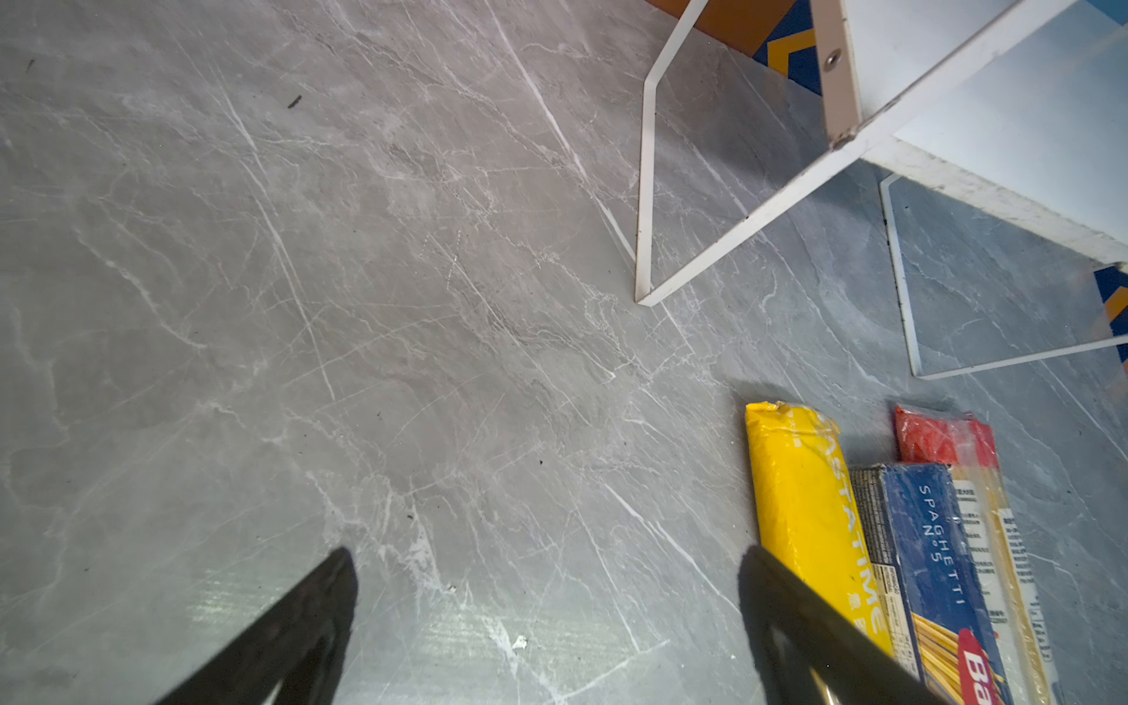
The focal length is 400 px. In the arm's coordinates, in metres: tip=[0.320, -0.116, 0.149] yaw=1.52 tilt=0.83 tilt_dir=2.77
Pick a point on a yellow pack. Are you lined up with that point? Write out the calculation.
Yellow pack: pixel (801, 478)
Going straight down, the gripper lands at: (466, 523)
Gap right in the image ≈ 0.211 m
Gap up in the image ≈ 0.021 m
Image right, in the arm's axes = (cos(yaw), sin(yaw)) = (cos(1.52), sin(1.52)) = (0.051, 0.999)
Image up, in the arm's axes = (-sin(yaw), cos(yaw)) = (-0.999, 0.051)
Move = gap right * image right + gap up * image up = 0.211 * (0.051, 0.999) + 0.021 * (-0.999, 0.051) = (-0.010, 0.212) m
New position = tip + move = (0.320, -0.116) + (-0.010, 0.212) = (0.310, 0.096) m
Distance to move = sqrt((-0.010)^2 + 0.212^2) = 0.212 m
Lined up (within 0.02 m)? 0.212 >= 0.02, so no
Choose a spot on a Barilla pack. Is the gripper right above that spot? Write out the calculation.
Barilla pack: pixel (942, 633)
Going straight down, the gripper lands at: (466, 523)
Gap right in the image ≈ 0.293 m
Gap up in the image ≈ -0.066 m
Image right, in the arm's axes = (cos(yaw), sin(yaw)) = (cos(1.52), sin(1.52)) = (0.051, 0.999)
Image up, in the arm's axes = (-sin(yaw), cos(yaw)) = (-0.999, 0.051)
Move = gap right * image right + gap up * image up = 0.293 * (0.051, 0.999) + (-0.066) * (-0.999, 0.051) = (0.081, 0.289) m
New position = tip + move = (0.320, -0.116) + (0.081, 0.289) = (0.401, 0.173) m
Distance to move = sqrt(0.081^2 + 0.289^2) = 0.300 m
Lined up (within 0.02 m)? 0.300 >= 0.02, so no
